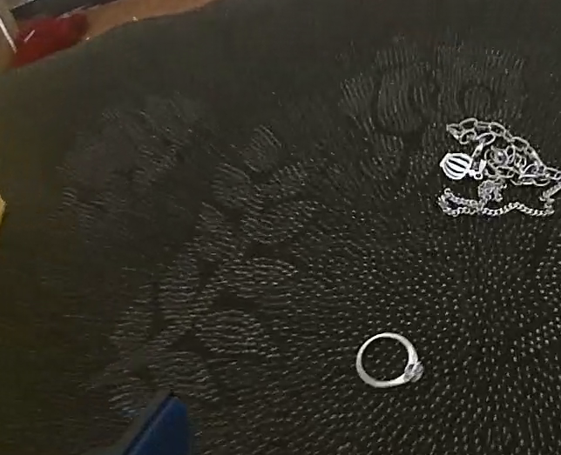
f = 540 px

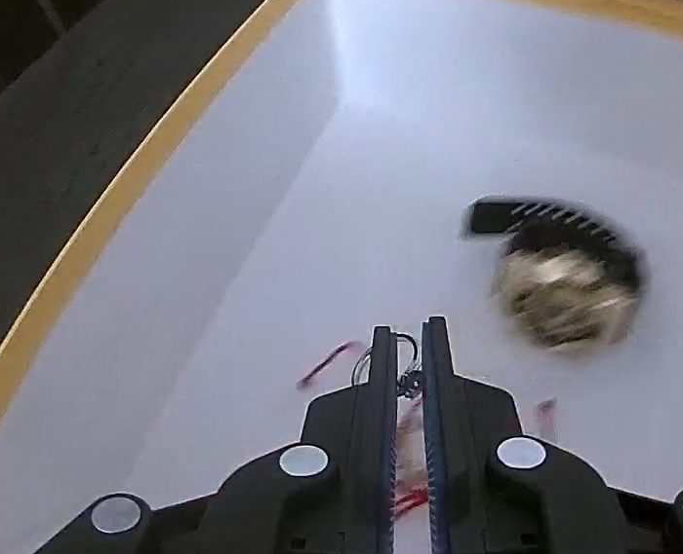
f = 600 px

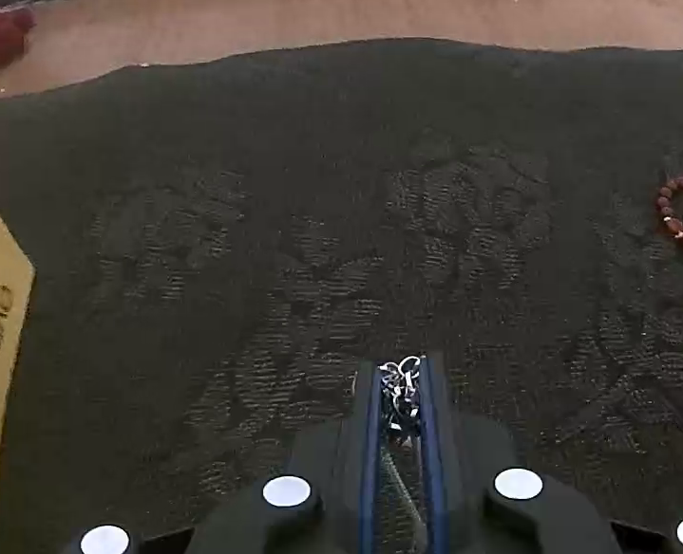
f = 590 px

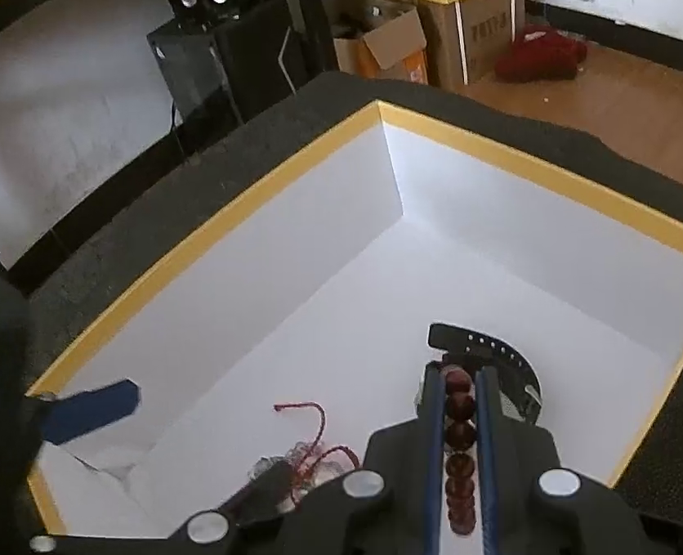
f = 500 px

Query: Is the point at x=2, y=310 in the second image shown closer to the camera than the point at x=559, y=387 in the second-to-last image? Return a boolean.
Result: false
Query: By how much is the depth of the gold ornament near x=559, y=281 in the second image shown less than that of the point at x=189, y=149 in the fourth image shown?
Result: 44.8 inches
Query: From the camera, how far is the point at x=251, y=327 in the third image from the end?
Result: roughly 11.1 inches
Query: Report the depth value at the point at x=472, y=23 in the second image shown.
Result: roughly 10.8 inches
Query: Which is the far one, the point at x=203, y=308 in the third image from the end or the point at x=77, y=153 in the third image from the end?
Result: the point at x=77, y=153 in the third image from the end
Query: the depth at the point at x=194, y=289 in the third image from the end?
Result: roughly 10.3 inches
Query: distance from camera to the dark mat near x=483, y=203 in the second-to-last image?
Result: roughly 11.8 inches
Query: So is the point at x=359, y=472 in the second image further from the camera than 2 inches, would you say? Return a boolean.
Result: true
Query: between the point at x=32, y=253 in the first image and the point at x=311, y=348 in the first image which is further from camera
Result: the point at x=32, y=253 in the first image
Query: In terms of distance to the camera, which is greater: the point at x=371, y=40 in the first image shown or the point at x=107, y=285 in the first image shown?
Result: the point at x=371, y=40 in the first image shown
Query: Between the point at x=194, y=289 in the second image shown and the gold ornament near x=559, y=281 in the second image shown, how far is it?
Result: roughly 6.2 inches
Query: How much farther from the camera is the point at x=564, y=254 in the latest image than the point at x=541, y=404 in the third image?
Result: 1.5 inches
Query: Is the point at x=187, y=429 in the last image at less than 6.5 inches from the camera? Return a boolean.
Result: false
